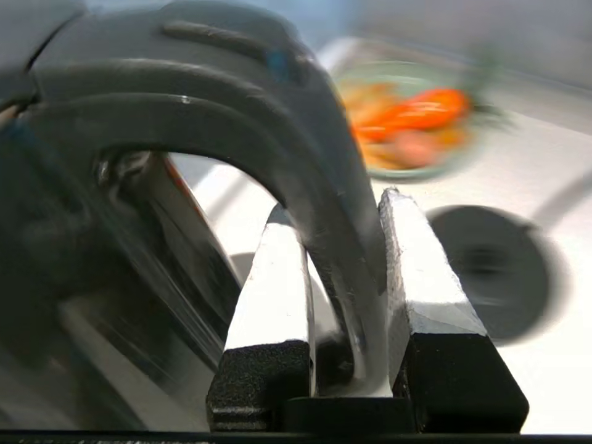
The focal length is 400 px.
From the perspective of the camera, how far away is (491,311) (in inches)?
14.98

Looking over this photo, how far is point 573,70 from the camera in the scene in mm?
447

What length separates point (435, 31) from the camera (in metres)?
0.481

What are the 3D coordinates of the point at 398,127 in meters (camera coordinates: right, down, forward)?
(0.122, -0.112, 0.475)

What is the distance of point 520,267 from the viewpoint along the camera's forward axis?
1.330 ft

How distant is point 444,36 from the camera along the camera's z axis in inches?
18.97

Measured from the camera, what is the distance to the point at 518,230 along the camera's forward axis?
1.411 feet

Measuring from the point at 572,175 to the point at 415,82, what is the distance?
0.726 feet

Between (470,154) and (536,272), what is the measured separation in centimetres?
16.6

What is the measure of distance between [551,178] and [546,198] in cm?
3.2

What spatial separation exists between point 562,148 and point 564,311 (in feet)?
0.711

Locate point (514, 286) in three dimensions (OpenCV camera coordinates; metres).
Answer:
(0.221, 0.065, 0.395)

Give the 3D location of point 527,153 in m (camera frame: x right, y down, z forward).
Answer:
(0.287, -0.084, 0.485)

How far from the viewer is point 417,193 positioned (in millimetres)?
472

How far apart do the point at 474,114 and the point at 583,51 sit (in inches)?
5.08

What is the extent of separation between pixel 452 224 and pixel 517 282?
0.292 ft

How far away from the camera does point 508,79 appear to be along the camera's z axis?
19.18 inches

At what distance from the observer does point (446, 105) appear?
46.4cm
